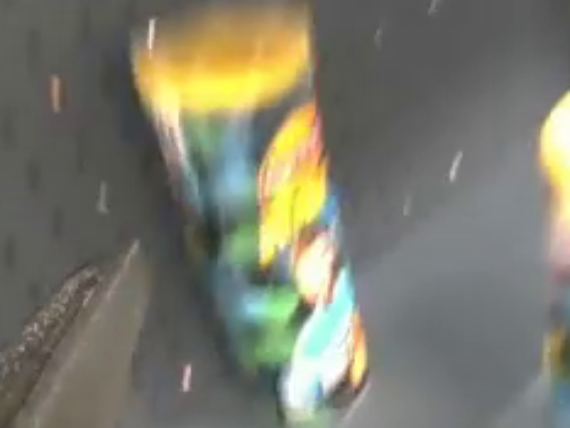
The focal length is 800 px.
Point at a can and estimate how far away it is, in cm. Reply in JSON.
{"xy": [223, 59], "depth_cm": 33.6}
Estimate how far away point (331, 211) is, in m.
0.388
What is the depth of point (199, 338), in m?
0.450
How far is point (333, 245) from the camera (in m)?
0.395
